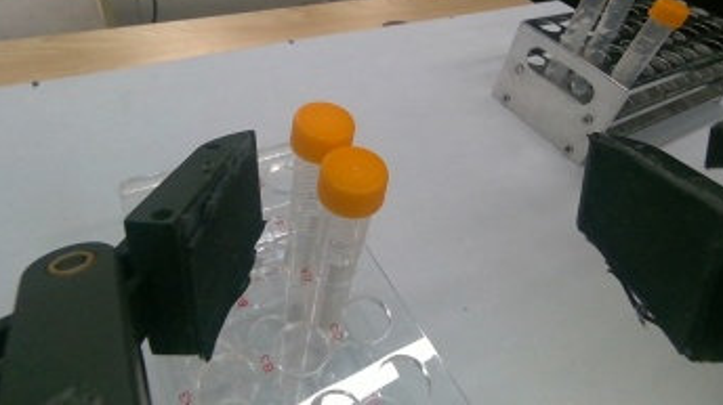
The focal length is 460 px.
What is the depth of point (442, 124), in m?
0.365
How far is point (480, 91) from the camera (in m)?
0.411
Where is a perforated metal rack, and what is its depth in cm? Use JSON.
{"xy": [709, 51], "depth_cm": 38.0}
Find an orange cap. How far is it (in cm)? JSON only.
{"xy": [354, 177], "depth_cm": 13.4}
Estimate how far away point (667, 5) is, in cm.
28.5
